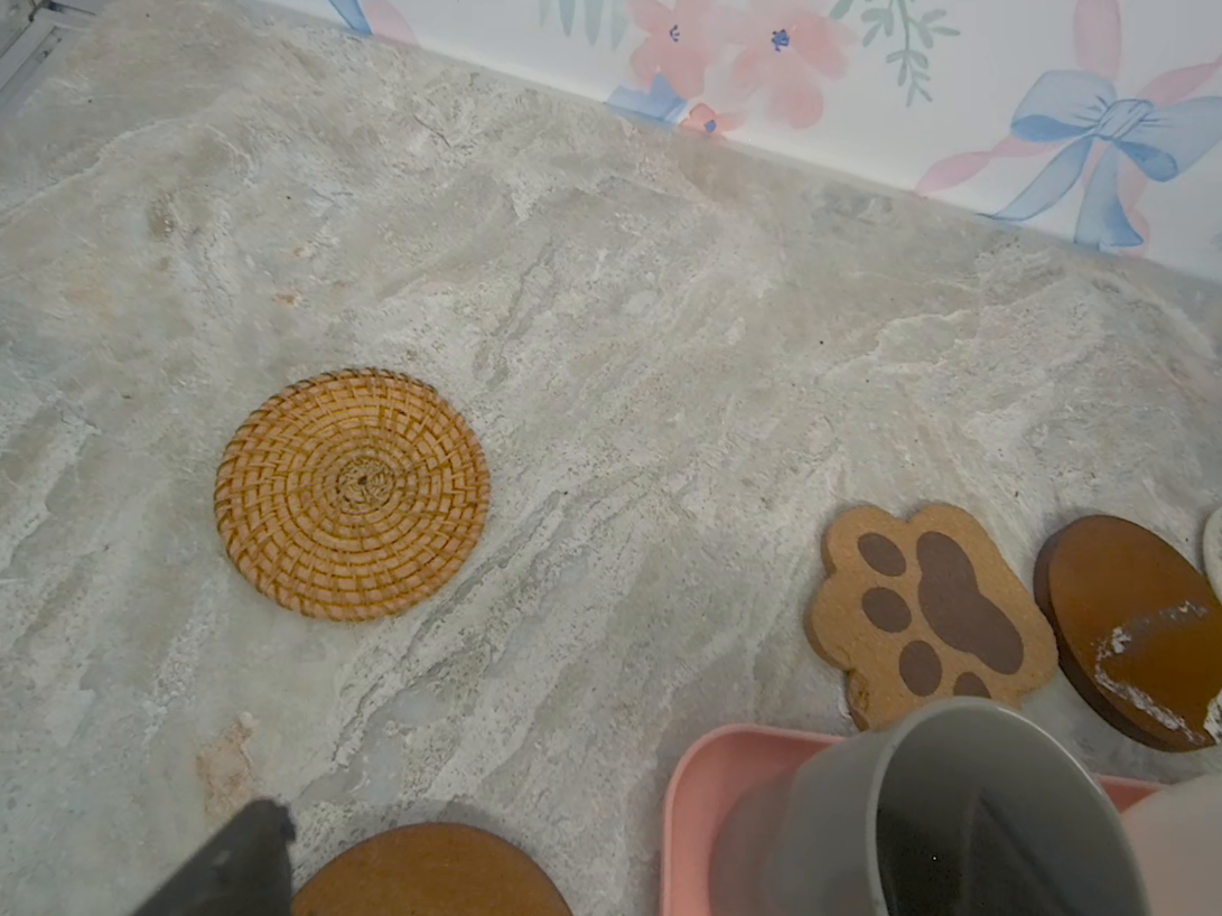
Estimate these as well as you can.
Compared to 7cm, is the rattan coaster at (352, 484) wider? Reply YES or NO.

YES

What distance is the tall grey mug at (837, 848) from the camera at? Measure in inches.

~7.6in

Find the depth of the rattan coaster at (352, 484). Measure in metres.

~0.307m

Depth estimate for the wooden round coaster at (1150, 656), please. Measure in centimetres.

~35.5cm

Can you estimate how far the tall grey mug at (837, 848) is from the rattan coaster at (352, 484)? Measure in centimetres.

~21.3cm

